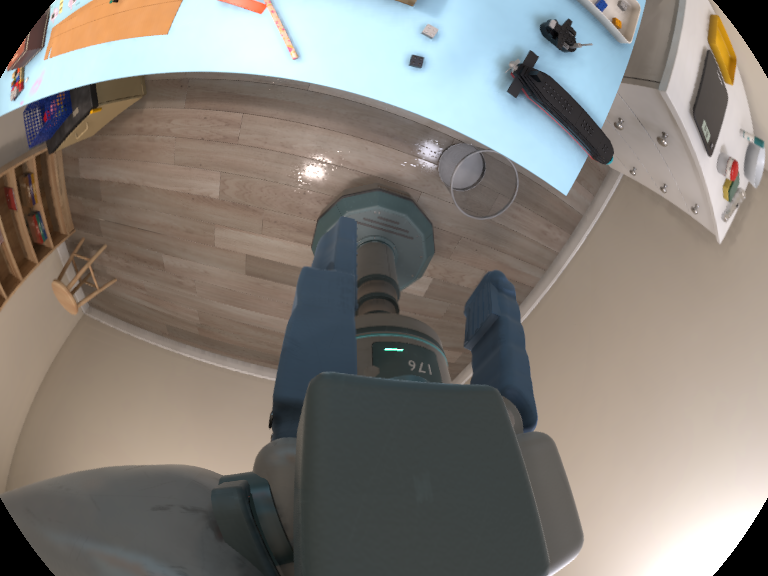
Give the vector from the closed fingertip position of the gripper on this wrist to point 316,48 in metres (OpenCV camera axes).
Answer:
(-0.067, -0.280, 0.082)

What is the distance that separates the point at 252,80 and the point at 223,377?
75.58 inches

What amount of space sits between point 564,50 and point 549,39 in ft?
0.095

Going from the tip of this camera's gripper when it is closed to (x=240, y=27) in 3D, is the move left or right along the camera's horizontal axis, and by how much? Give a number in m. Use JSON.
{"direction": "left", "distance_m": 0.172}

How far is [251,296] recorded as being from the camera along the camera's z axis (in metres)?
1.429

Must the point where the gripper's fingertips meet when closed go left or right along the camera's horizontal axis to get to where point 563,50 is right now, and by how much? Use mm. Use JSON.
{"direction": "right", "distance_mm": 284}

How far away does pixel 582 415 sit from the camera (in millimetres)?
938

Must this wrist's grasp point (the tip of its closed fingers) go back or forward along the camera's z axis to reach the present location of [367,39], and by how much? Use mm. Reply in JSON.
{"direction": "forward", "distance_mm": 80}

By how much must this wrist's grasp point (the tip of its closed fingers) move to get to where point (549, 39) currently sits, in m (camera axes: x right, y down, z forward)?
(0.257, -0.333, 0.054)

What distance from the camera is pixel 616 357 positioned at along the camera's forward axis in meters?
0.858

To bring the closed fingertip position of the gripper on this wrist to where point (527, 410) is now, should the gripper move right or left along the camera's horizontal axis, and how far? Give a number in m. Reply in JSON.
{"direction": "right", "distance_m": 0.070}

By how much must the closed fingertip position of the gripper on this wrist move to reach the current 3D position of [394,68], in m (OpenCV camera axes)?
(0.032, -0.257, 0.108)

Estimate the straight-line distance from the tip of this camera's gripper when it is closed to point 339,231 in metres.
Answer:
0.027

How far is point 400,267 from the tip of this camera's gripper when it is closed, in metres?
0.977

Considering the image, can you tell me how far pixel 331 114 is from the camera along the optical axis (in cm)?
86.9

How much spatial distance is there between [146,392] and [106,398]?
0.388m

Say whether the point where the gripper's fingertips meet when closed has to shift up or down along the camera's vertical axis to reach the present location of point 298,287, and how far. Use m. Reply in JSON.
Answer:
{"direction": "down", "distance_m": 0.025}

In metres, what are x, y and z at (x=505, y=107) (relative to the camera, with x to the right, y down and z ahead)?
(0.174, -0.258, 0.287)

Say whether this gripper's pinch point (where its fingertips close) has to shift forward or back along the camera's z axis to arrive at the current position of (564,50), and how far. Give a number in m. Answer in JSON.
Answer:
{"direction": "forward", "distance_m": 0.059}
